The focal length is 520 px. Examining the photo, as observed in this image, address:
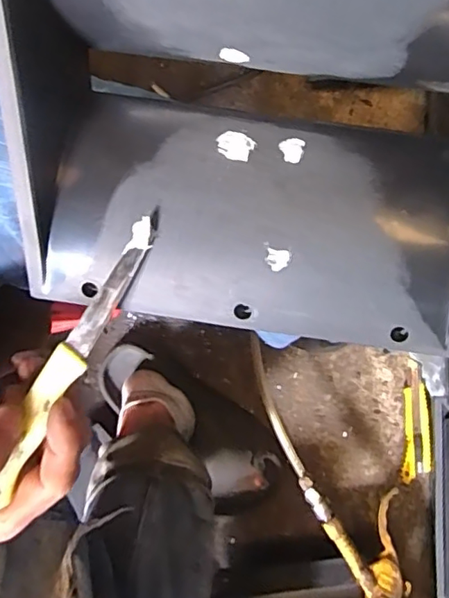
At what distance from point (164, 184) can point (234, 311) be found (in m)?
0.079

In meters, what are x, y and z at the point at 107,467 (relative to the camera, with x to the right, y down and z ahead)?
(-0.106, 0.152, 0.558)

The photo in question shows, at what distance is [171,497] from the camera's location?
532 mm

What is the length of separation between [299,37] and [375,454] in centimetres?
65.1

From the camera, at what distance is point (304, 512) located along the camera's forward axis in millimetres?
757

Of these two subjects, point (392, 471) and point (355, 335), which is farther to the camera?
point (392, 471)

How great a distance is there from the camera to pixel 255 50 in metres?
0.241

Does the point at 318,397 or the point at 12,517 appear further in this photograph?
the point at 318,397

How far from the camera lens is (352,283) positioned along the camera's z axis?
271mm

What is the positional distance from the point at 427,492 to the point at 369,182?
1.979 ft

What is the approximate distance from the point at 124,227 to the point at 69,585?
8.58 inches

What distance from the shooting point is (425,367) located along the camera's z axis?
73.7 cm

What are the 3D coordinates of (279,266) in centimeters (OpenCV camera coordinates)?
(3.0, -1.9, 27.5)

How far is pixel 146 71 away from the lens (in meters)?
0.283

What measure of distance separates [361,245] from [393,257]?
1.8 centimetres

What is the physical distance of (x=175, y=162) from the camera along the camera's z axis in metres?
0.276

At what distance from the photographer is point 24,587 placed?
371mm

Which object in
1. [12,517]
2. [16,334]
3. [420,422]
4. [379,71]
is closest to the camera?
[379,71]

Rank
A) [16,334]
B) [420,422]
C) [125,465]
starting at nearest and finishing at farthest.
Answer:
[16,334], [125,465], [420,422]

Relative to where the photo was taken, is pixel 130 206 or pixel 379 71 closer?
pixel 379 71

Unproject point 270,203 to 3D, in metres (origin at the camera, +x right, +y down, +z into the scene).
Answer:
(0.025, -0.052, 0.271)

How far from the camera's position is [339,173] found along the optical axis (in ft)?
0.873
